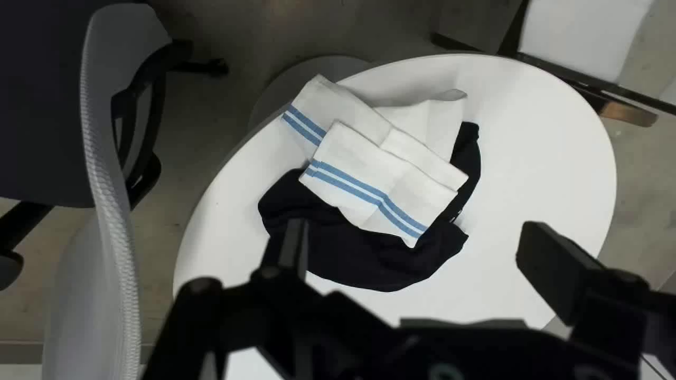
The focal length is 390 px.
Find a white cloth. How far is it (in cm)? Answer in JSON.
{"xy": [391, 199], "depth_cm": 58.3}
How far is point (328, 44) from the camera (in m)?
1.303
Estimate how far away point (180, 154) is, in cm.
137.9
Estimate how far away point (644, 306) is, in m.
0.108
